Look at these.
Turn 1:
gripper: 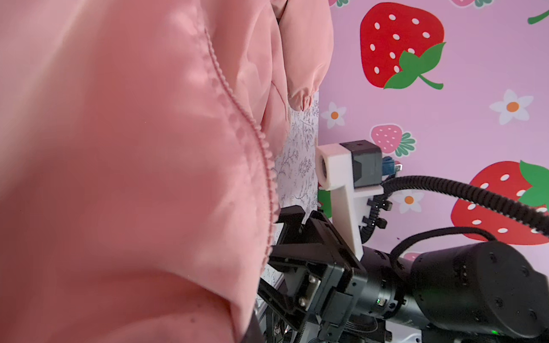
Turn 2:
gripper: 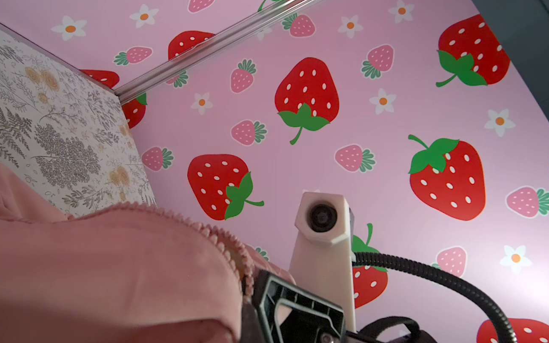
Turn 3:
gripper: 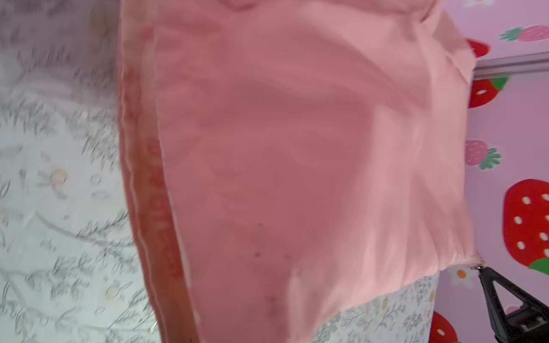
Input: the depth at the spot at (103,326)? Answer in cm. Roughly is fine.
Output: 20
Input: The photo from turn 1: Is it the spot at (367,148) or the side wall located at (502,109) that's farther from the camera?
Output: side wall located at (502,109)
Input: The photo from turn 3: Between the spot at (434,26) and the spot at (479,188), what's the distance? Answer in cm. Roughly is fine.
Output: 58
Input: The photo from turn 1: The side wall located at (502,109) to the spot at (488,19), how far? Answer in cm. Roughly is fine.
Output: 17
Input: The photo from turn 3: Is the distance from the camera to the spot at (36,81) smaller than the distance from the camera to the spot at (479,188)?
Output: yes
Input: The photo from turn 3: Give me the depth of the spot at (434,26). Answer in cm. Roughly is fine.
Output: 31
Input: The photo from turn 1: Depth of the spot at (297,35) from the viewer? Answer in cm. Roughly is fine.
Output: 35
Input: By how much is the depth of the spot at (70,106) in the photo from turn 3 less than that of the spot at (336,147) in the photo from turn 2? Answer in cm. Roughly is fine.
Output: 58
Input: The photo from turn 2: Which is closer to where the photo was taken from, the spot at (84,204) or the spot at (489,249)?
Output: spot at (84,204)
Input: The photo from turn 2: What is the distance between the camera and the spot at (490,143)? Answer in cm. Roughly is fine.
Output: 74
